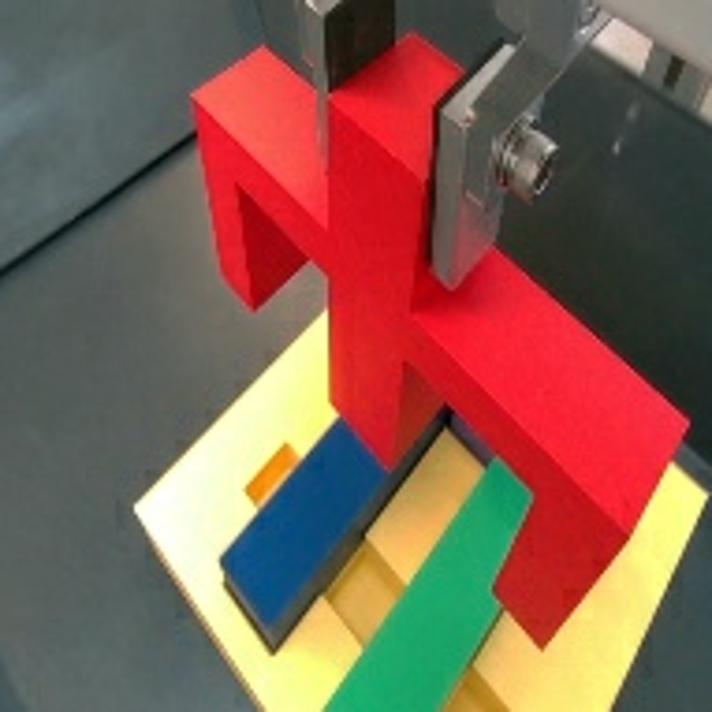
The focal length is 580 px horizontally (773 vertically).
Question: Next: depth of point <598, 247> minus depth of point <344, 109>.
1. 26.9 cm 2. 56.9 cm
Answer: 1

Question: Tell me which of point <639, 464> and point <602, 177> sits nearer to the lens.
1. point <602, 177> 2. point <639, 464>
Answer: 2

Question: Length of the straight line joining point <598, 247> and point <452, 710>?
1. 13.5 cm 2. 24.8 cm
Answer: 2

Question: Using depth, how far is point <344, 109> from point <602, 177>?
1. 30.4 cm 2. 46.5 cm 3. 19.9 cm
Answer: 1

Question: Find the distance between point <348, 486> and the camera.
1. 61.8 cm 2. 127.4 cm 3. 14.5 cm 4. 30.0 cm
Answer: 4

